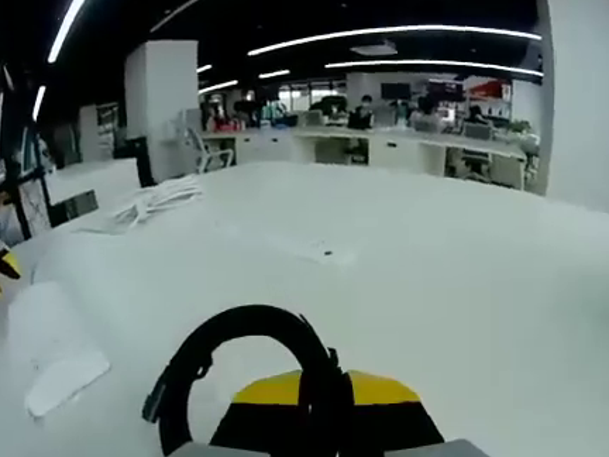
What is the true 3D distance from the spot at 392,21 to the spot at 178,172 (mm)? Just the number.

4062

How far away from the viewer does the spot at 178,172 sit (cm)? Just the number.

440.8

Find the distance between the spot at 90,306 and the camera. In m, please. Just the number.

0.279

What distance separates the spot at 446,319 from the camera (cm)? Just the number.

24.6

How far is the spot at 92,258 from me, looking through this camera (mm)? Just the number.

404

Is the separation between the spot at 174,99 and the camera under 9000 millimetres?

yep

